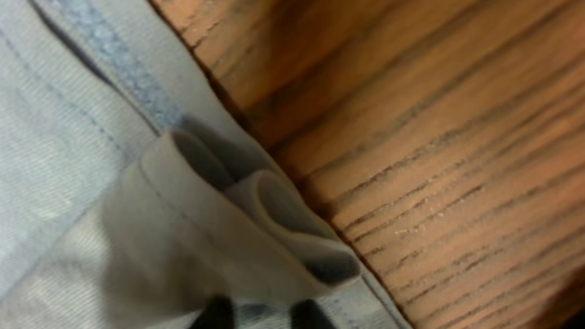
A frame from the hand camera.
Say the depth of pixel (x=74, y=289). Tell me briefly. It's 9.8 centimetres away.
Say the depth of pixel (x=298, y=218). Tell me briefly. It's 9.2 centimetres away.
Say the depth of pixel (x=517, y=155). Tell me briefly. It's 9.1 centimetres away.
